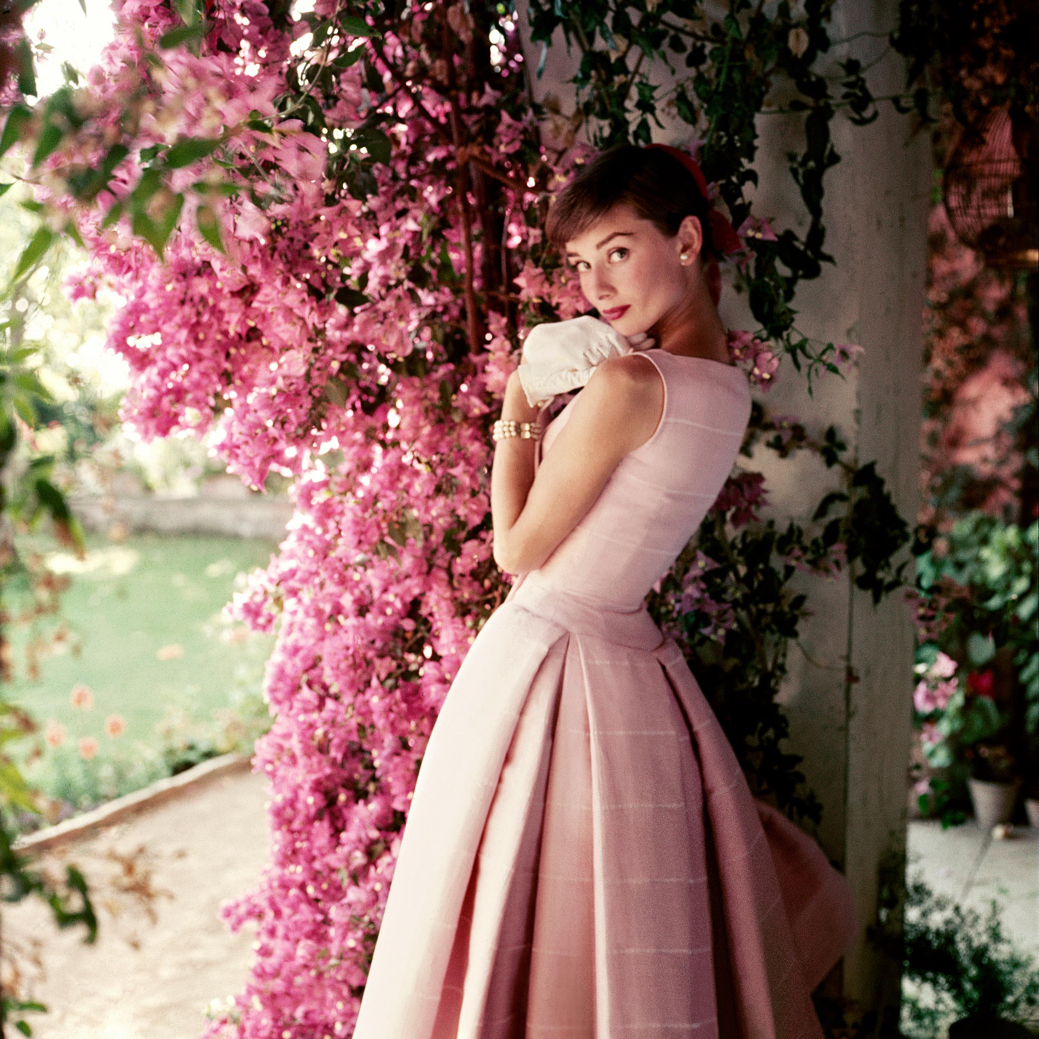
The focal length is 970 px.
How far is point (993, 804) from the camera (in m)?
3.670
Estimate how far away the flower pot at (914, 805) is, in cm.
393.2
